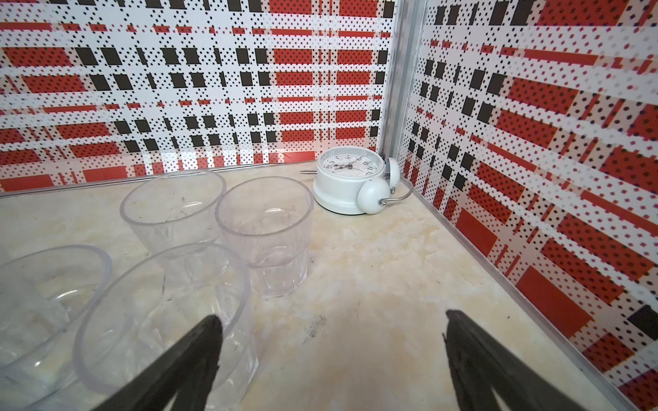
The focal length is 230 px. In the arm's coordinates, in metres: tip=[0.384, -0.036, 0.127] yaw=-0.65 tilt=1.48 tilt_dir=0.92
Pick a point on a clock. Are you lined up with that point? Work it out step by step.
Clock: at (353, 189)
Where the gripper would land if lowered straight down: below the picture
Offset right in the picture ≈ 0.029 m
Offset up in the picture ≈ 0.224 m
Picture right, in the arm's axes = (cos(yaw), sin(yaw)) = (cos(-0.65), sin(-0.65)) = (0.796, -0.605)
Picture up, in the arm's axes = (-sin(yaw), cos(yaw)) = (0.605, 0.796)
Move = offset right × picture right + offset up × picture up = 0.029 × (0.796, -0.605) + 0.224 × (0.605, 0.796) = (0.159, 0.161) m
Target = tip + move = (0.384, -0.036) + (0.159, 0.161) = (0.543, 0.125) m
Distance to move = √(0.159² + 0.161²) = 0.226 m
Lined up (within 0.02 m)? 0.226 ≥ 0.02, so no
